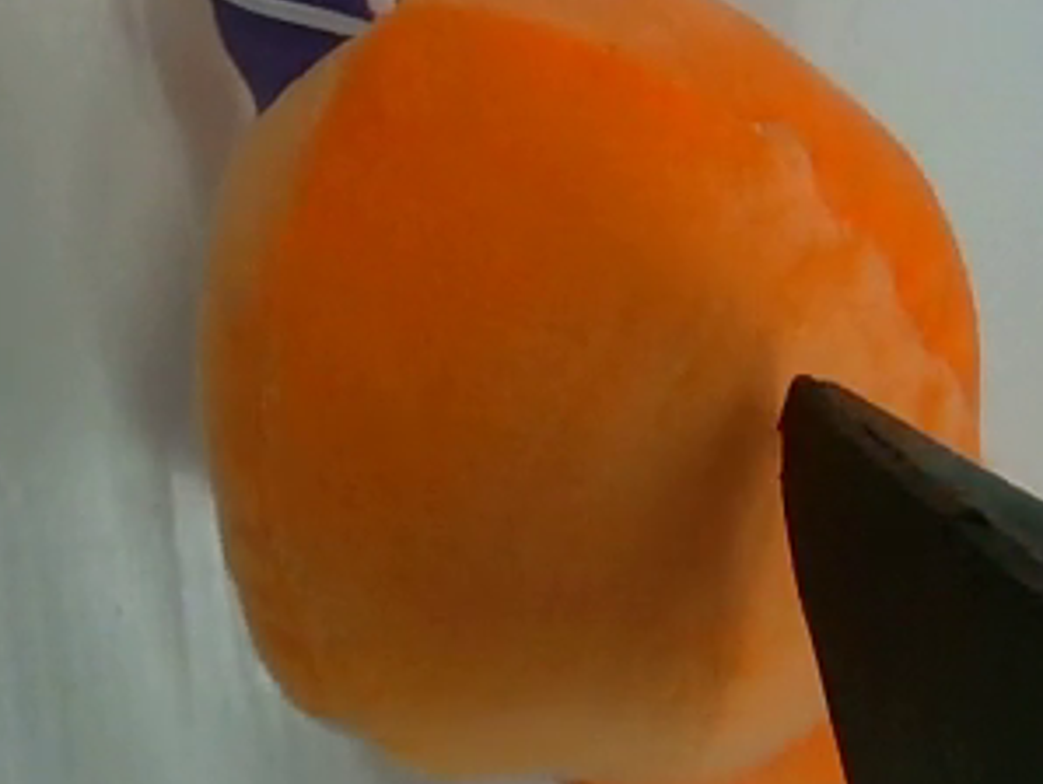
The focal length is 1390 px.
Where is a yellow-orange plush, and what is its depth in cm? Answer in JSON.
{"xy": [540, 243], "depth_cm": 15.6}
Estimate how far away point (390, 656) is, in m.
0.17
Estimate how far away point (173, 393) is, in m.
0.24
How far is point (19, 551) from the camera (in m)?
0.23
